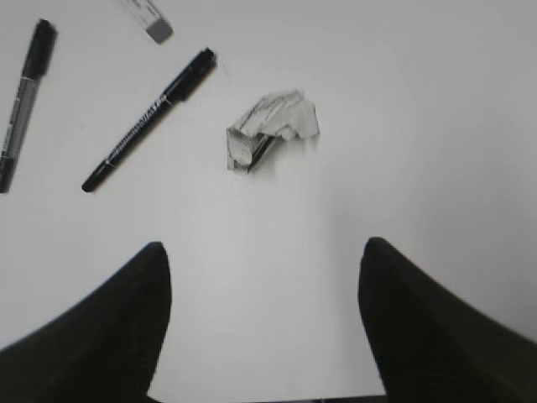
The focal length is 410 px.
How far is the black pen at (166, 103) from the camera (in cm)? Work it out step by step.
Physical size ≈ 13.6 cm
Edges: (85, 191), (213, 53)
Size in the image = √((213 - 85)² + (191 - 53)²) = 188 px
Depth = focal length × physical size / size in the image = 410 × 13.6 / 188 = 29.7 cm
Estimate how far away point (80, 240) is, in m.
0.30
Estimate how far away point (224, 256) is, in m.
0.29
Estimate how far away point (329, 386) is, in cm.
27.0
